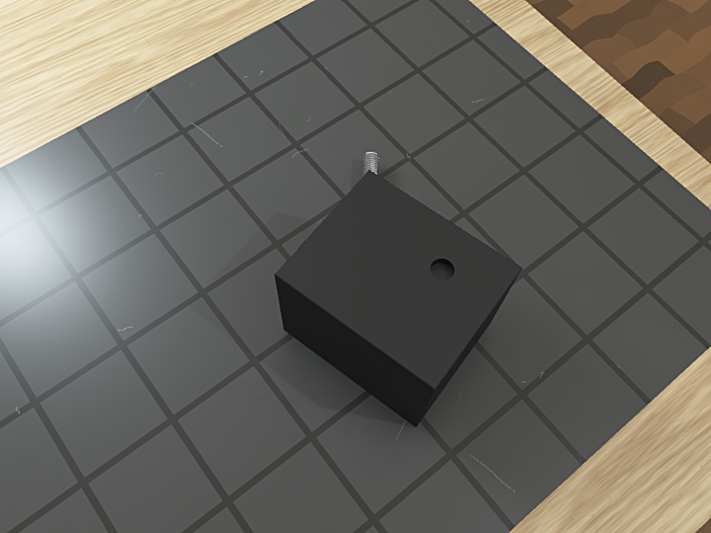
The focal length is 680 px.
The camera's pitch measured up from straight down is 26 degrees.
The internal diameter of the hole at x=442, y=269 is 0.012 meters.
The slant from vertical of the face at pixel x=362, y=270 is 90 degrees.
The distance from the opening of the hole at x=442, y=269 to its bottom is 0.005 meters.
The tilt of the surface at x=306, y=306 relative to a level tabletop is 90 degrees.
